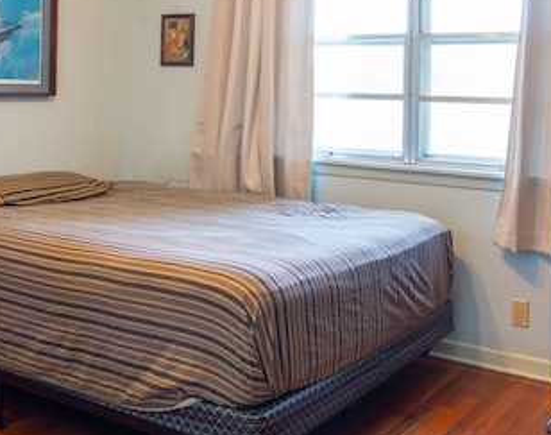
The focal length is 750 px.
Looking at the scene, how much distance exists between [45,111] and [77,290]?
1.99 meters

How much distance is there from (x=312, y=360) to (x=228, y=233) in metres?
0.71

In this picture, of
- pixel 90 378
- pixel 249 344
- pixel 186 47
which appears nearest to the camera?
pixel 249 344

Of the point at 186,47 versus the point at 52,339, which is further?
the point at 186,47

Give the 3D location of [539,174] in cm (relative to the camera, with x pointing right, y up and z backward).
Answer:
(114, 19, -316)

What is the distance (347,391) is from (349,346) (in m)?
0.16

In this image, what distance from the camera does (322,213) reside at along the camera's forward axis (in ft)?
11.0

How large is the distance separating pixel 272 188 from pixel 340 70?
0.71m

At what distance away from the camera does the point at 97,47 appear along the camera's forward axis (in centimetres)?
452

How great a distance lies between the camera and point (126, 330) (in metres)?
2.46

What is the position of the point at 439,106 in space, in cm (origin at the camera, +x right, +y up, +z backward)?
(80, 54, -359)

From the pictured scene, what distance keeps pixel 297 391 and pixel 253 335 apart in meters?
0.30

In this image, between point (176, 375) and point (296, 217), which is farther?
point (296, 217)

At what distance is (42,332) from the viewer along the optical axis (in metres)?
2.70

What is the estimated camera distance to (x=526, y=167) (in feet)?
10.4

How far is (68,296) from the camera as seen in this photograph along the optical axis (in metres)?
2.62

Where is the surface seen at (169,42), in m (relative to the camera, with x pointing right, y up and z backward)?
(-0.61, 1.03, -4.46)

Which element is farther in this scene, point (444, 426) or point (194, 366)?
point (444, 426)

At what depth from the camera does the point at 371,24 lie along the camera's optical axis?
3.74 metres

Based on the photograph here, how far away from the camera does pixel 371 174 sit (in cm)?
373

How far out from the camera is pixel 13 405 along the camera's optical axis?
3.14m

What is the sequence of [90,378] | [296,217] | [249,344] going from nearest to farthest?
[249,344]
[90,378]
[296,217]

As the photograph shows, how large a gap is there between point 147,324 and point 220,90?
6.39ft
